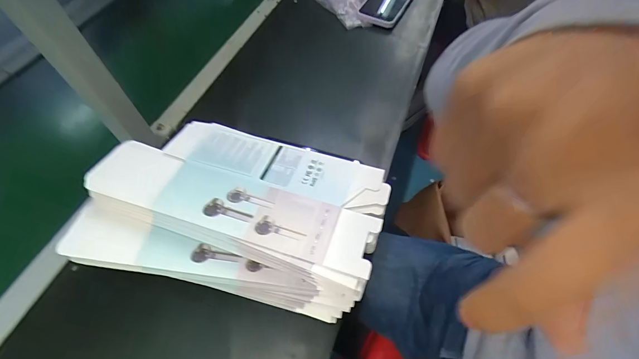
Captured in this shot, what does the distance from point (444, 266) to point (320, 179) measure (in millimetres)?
273

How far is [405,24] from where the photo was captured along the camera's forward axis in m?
0.63

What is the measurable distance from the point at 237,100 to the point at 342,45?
0.24 m

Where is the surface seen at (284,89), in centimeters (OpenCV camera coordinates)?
(-8.3, -21.2, 77.0)

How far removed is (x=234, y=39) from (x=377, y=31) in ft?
1.07

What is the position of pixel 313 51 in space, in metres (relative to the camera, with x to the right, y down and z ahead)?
(-0.013, -0.251, 0.640)

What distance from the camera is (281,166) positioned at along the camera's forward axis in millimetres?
321

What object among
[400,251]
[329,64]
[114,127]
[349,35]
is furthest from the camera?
[329,64]

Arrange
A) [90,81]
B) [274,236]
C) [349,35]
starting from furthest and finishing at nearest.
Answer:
1. [349,35]
2. [90,81]
3. [274,236]

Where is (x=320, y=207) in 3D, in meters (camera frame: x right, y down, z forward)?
(0.001, 0.025, 0.291)

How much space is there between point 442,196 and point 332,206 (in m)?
0.71

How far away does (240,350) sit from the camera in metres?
0.31

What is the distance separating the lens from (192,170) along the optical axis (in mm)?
316

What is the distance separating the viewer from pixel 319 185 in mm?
308

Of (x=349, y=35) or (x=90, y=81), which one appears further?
(x=349, y=35)

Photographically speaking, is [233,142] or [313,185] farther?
[233,142]

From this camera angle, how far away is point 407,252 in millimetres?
500

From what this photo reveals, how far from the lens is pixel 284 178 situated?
0.31 metres

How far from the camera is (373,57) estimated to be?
0.70m

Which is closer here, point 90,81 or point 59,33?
point 59,33

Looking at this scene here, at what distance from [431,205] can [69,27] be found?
0.87 metres

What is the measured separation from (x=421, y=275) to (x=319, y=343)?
0.704ft

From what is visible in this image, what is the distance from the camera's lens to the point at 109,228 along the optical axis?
301 mm
